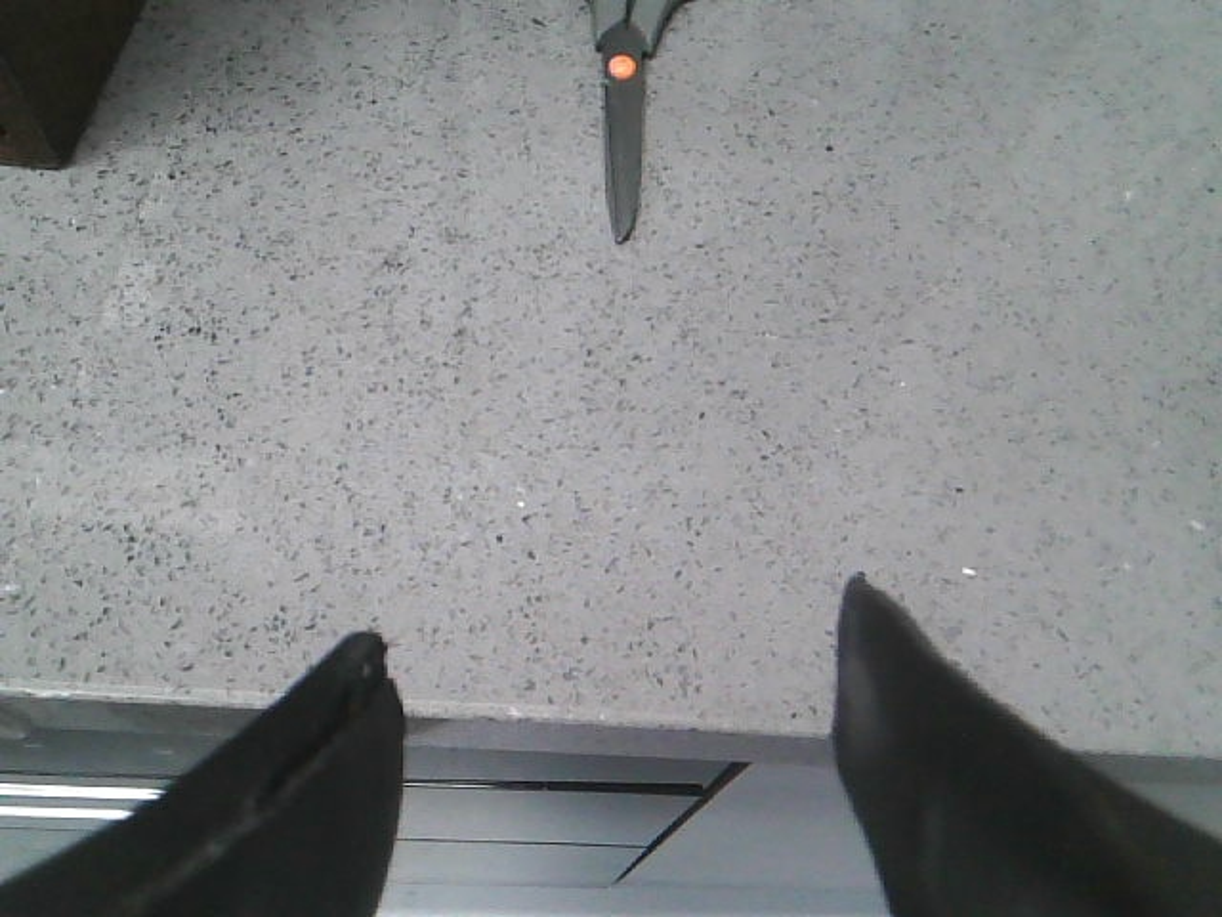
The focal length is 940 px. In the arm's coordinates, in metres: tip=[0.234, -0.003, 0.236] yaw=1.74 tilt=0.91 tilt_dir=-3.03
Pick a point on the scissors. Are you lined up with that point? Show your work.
Scissors: at (634, 37)
Spot straight below the gripper: (593, 851)
Offset right in the picture ~ 0.016 m
Offset up in the picture ~ 0.286 m
Picture right, in the arm's axes = (cos(yaw), sin(yaw)) = (cos(1.74), sin(1.74)) = (-0.168, 0.986)
Picture up, in the arm's axes = (-sin(yaw), cos(yaw)) = (-0.986, -0.168)
Move = offset right * picture right + offset up * picture up = 0.016 * (-0.168, 0.986) + 0.286 * (-0.986, -0.168) = (-0.285, -0.032) m
Goal = tip + move = (0.234, -0.003) + (-0.285, -0.032) = (-0.051, -0.035) m
Length of the move = sqrt((-0.285)**2 + (-0.032)**2) = 0.287 m
Lined up (within 0.02 m)? 0.287 >= 0.02, so no
